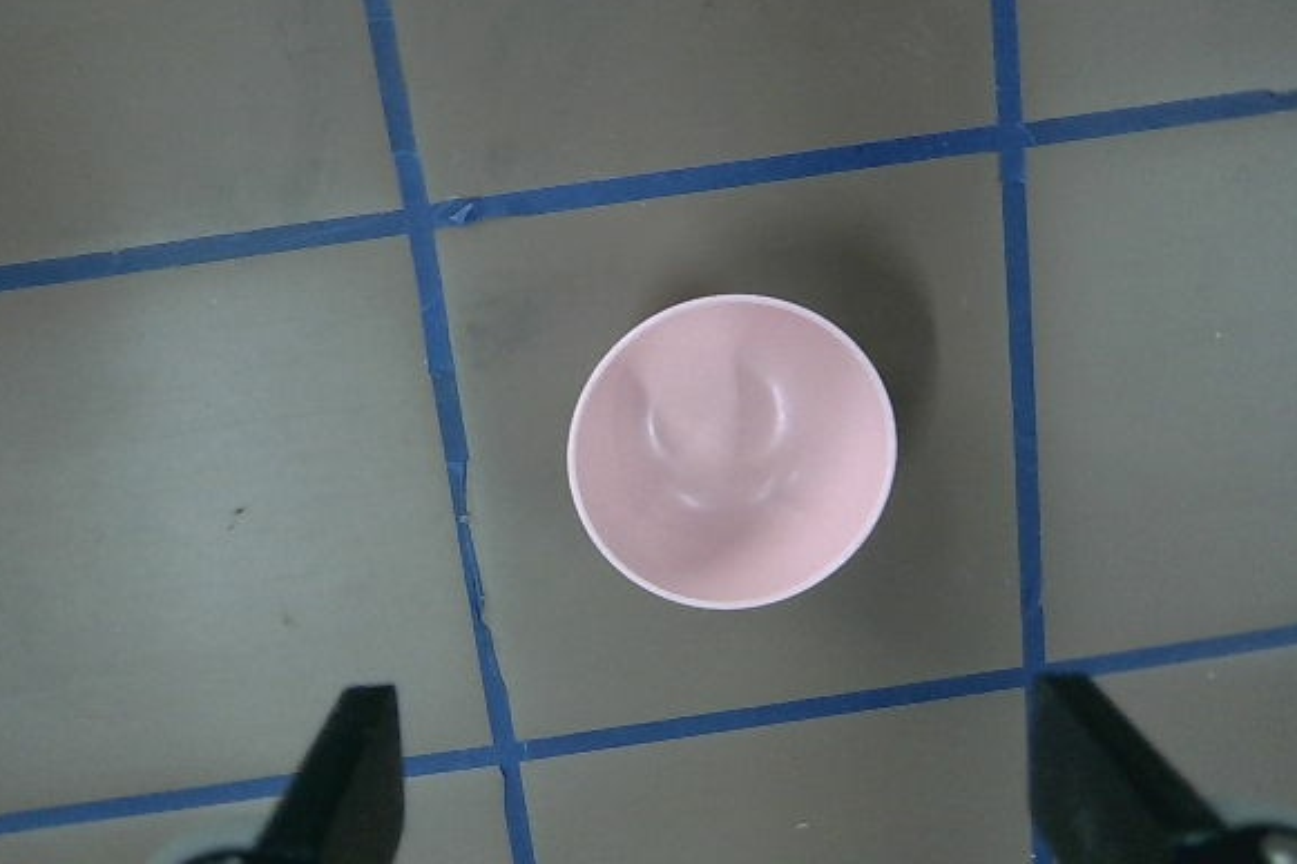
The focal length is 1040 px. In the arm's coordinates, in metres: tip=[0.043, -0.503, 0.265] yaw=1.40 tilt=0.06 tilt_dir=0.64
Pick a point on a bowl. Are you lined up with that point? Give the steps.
Bowl: at (733, 427)
Where the gripper would land: (638, 383)
Gap right in the image: about 0.039 m
Gap up in the image: about -0.021 m
Image right, in the arm's axes = (cos(yaw), sin(yaw)) = (cos(1.40), sin(1.40)) = (0.170, 0.985)
Image up, in the arm's axes = (-sin(yaw), cos(yaw)) = (-0.985, 0.170)
Move = gap right * image right + gap up * image up = 0.039 * (0.170, 0.985) + (-0.021) * (-0.985, 0.170) = (0.027, 0.035) m
Target = tip + move = (0.043, -0.503) + (0.027, 0.035) = (0.070, -0.468) m
Distance to move = sqrt(0.027^2 + 0.035^2) = 0.044 m
Lined up (within 0.02 m)? 0.044 >= 0.02, so no
